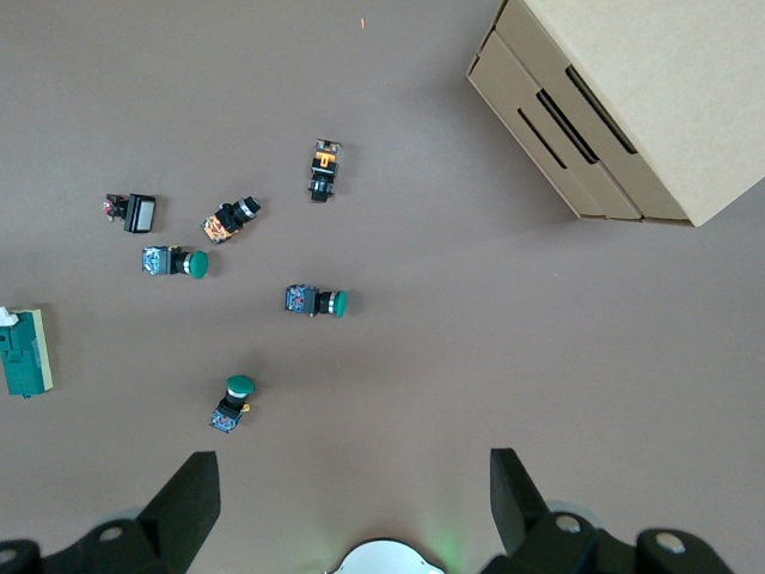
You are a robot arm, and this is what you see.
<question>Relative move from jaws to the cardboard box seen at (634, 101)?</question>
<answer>20.6 cm to the right, 18.2 cm up, 21.2 cm forward.</answer>
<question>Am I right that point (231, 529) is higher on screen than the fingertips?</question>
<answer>No.</answer>
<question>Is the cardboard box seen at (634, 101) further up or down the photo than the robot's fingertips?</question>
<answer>Up.</answer>
